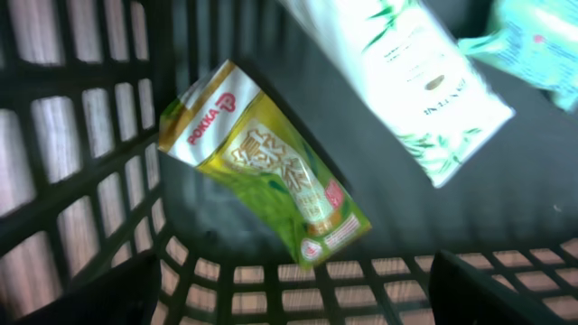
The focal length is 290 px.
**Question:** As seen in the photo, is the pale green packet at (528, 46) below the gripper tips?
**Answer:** No.

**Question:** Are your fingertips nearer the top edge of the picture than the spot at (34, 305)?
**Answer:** Yes.

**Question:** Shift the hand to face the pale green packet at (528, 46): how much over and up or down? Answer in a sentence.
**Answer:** Slide 149 mm to the right and 58 mm up.

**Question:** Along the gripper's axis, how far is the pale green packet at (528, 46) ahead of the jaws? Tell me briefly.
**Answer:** Approx. 124 mm.

